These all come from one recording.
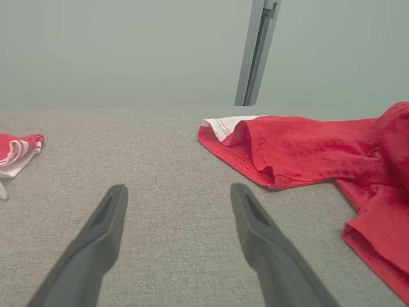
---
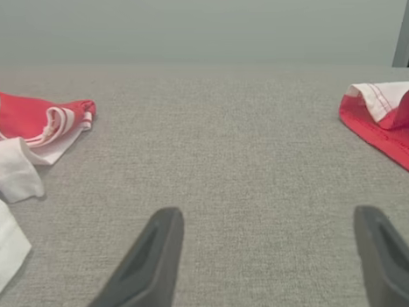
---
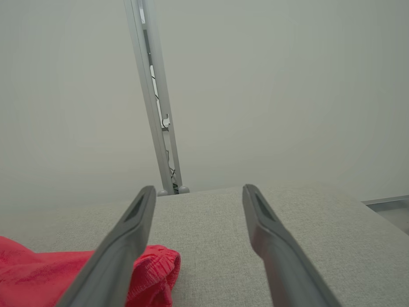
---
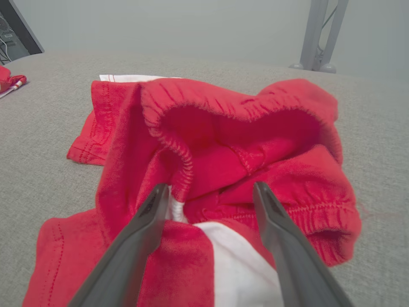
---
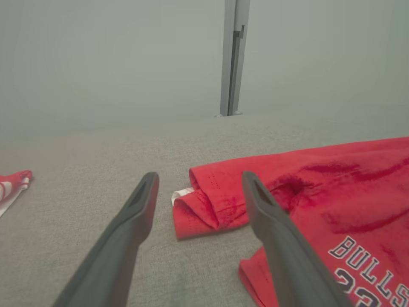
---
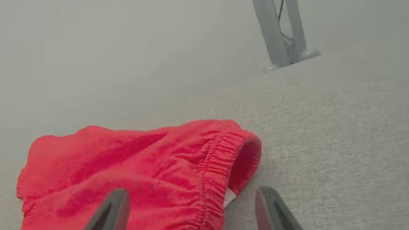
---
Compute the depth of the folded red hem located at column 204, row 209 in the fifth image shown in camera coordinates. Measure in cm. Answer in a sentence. That's 18.0 cm.
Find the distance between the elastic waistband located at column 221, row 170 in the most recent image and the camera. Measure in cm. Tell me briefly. 16.2 cm, roughly.
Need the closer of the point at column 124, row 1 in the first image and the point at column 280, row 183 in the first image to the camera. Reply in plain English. Going with the point at column 280, row 183 in the first image.
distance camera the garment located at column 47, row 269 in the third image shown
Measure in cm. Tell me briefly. Roughly 21.5 cm.
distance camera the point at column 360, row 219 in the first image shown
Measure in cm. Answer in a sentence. The camera is 21.1 cm from the point at column 360, row 219 in the first image shown.
